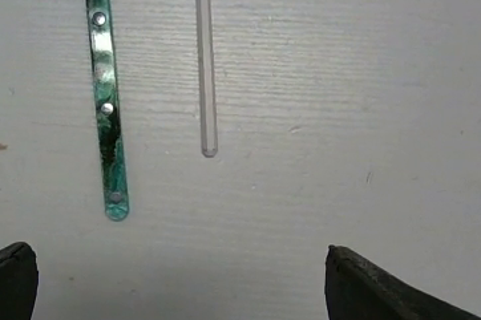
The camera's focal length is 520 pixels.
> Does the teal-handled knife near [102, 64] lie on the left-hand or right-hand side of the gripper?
left
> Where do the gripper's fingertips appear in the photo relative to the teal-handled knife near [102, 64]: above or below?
below
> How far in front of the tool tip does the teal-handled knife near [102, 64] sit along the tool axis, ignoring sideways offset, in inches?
5.5
